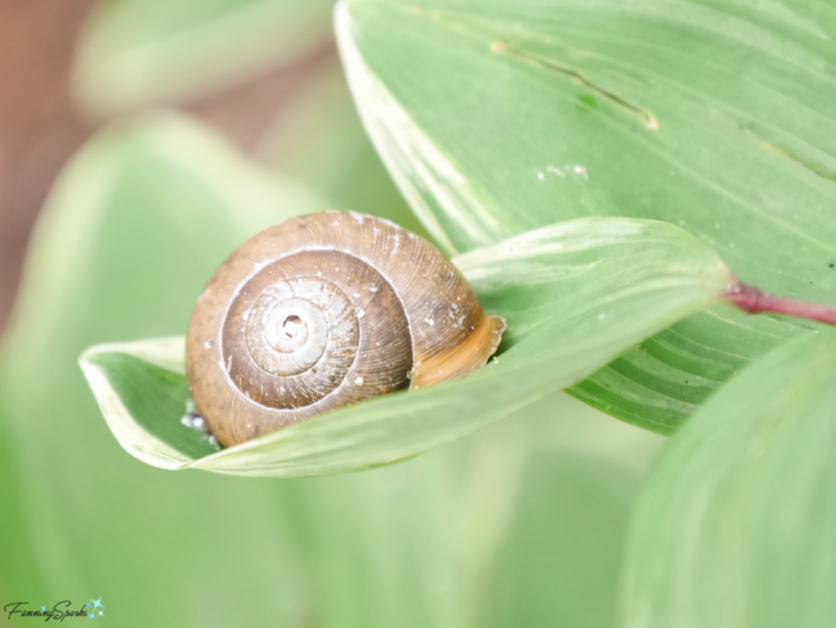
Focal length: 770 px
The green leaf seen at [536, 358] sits 2.0 inches from the camera.
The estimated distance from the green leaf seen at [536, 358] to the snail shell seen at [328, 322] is 1.0 inches.
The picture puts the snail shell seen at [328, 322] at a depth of 2.8 inches.
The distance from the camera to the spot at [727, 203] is 2.7 inches.
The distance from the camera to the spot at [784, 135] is 2.6 inches.
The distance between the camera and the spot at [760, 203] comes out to 2.6 inches.
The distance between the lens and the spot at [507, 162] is 2.9 inches.
